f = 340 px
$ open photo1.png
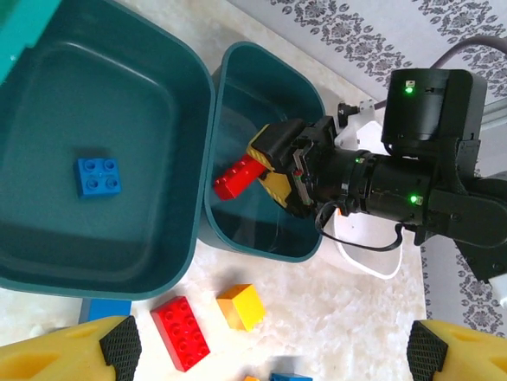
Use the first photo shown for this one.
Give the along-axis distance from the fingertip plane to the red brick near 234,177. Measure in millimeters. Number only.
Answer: 285
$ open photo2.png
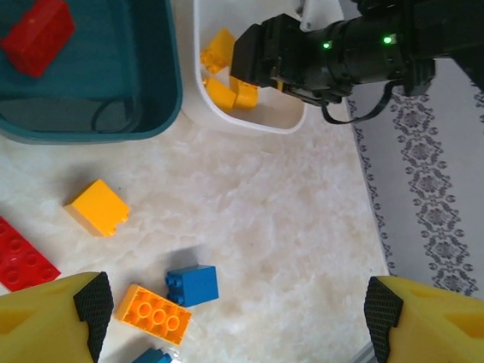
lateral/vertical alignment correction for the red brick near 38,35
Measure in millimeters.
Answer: left by 162; up by 50
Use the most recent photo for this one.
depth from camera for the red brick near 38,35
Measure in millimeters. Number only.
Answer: 271
